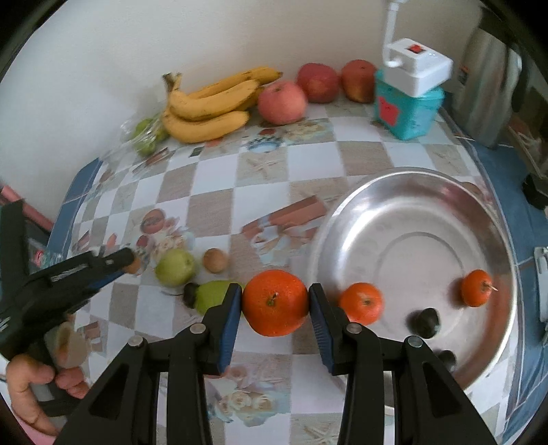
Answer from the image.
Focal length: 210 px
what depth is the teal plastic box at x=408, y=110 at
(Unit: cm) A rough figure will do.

18cm

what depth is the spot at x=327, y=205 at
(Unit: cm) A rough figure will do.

22cm

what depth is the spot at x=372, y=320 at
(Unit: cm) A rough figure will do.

14cm

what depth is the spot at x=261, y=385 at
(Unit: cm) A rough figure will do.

16cm

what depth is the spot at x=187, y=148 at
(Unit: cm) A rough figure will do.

32cm

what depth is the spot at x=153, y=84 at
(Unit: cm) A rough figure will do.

32cm

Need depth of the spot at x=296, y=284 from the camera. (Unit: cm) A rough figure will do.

11cm

